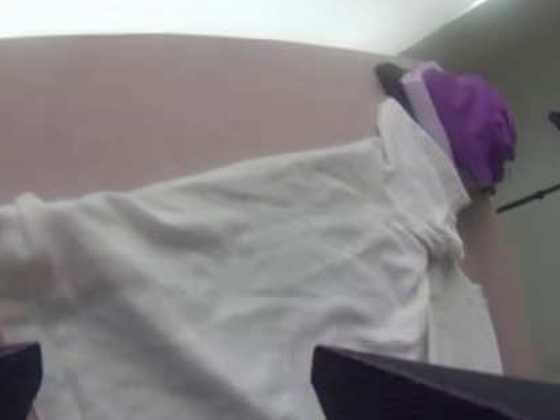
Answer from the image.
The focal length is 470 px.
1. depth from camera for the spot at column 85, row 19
44.3 centimetres.
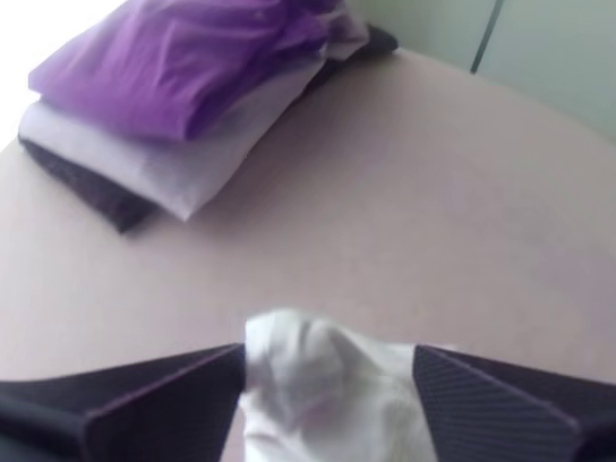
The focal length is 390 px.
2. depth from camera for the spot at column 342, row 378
11.3 centimetres.
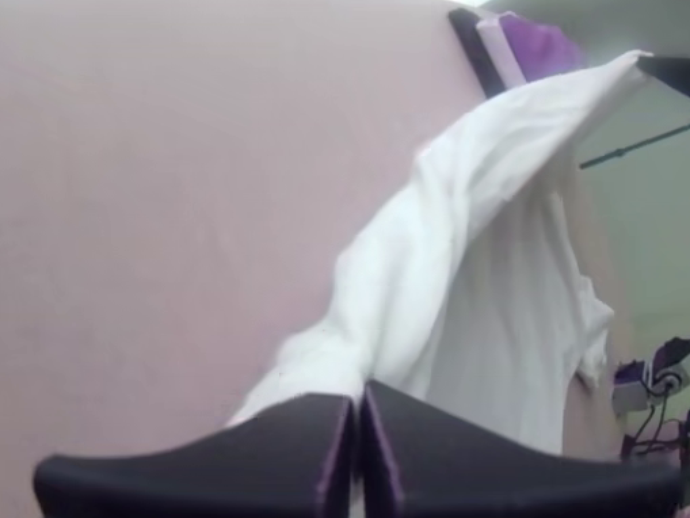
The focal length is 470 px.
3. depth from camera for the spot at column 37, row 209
17.2 centimetres.
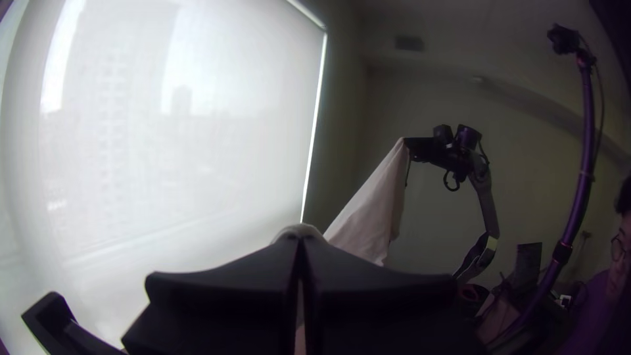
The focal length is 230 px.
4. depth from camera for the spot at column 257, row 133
91.2 centimetres.
